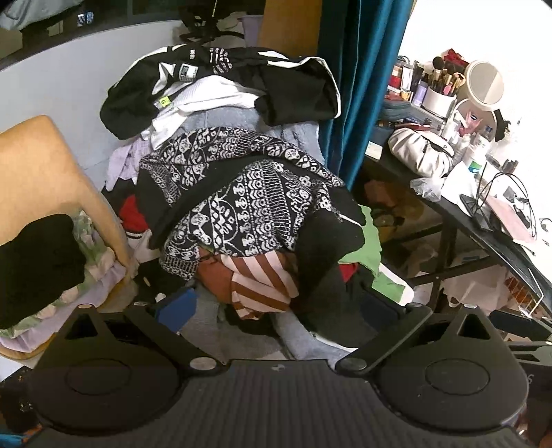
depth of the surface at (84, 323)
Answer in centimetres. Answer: Roughly 7.0 centimetres.
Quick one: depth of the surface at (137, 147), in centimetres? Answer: It's about 58.1 centimetres away.
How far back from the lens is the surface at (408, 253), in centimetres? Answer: The surface at (408, 253) sits about 125.5 centimetres away.
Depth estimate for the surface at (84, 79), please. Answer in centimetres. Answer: Depth: 106.4 centimetres.
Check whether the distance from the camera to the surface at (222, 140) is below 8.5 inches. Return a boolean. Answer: False
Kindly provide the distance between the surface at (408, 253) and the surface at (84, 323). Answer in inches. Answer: About 55.7 inches apart.
